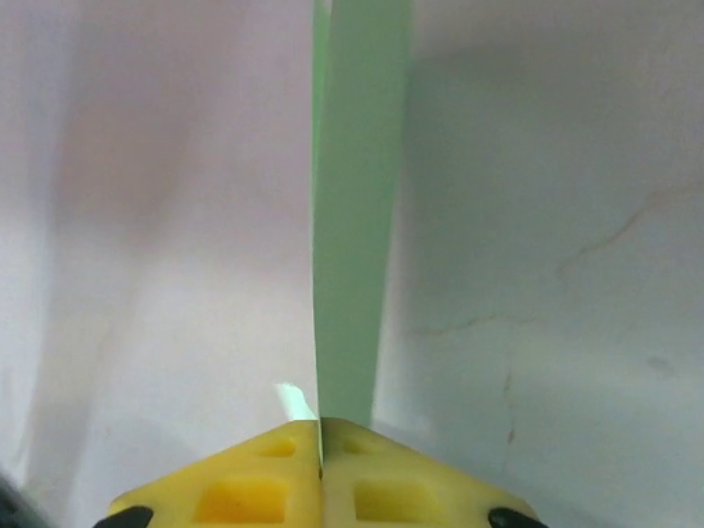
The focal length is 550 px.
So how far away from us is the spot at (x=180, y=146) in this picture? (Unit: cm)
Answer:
25
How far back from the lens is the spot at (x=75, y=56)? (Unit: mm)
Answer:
313
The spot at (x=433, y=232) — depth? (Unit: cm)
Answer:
17
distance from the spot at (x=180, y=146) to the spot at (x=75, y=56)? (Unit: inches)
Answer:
5
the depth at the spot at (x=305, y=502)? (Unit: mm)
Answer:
65
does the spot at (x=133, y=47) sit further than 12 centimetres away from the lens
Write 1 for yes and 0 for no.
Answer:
1
